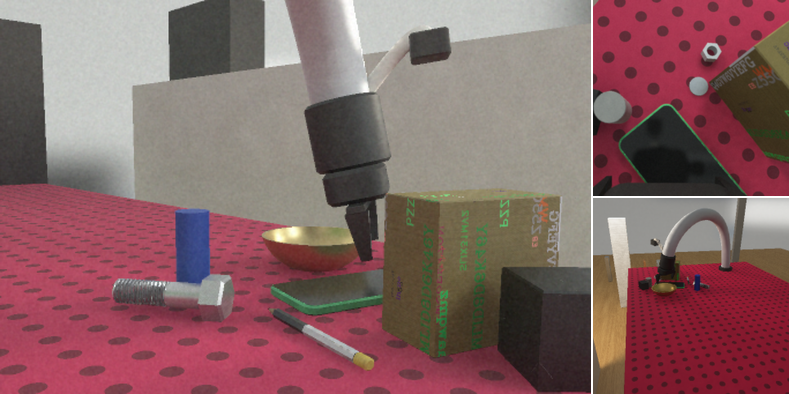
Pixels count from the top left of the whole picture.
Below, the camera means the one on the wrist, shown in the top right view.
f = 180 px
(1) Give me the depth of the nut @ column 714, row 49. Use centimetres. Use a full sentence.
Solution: Measured from the camera, the nut @ column 714, row 49 is 22.1 centimetres away.
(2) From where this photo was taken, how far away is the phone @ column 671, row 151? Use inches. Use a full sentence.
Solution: The estimated depth of the phone @ column 671, row 151 from the camera is 7.5 inches.
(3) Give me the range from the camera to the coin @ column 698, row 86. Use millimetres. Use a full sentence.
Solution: Measured from the camera, the coin @ column 698, row 86 is 213 millimetres away.
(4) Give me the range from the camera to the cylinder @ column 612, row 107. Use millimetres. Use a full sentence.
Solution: From where the picture was taken, the cylinder @ column 612, row 107 is about 149 millimetres away.
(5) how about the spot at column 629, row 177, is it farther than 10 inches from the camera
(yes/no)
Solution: No.
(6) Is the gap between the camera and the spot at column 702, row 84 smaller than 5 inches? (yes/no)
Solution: No.
